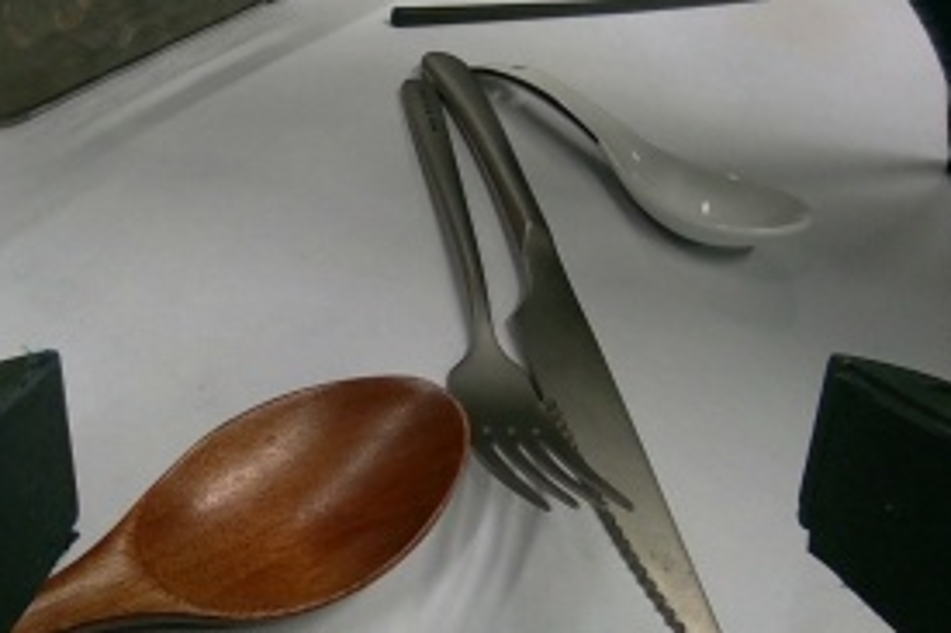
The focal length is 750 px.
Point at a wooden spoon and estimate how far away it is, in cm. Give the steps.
Position in the image: (306, 492)
Edges: (194, 451), (251, 622)
Span in pixels = √((251 − 194)² + (622 − 451)²) = 180 px
True span ≈ 3.4 cm
Depth = focal length × true span ÷ span in pixels = 750 × 3.4 ÷ 180 = 14.2 cm
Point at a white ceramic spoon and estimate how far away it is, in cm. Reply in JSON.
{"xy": [724, 212], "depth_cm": 22.8}
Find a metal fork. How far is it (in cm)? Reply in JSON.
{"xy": [523, 451], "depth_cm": 16.5}
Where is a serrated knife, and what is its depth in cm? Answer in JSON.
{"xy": [561, 354], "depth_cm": 18.7}
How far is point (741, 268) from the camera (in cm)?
23.1
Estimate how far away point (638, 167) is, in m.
0.240
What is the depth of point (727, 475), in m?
0.175
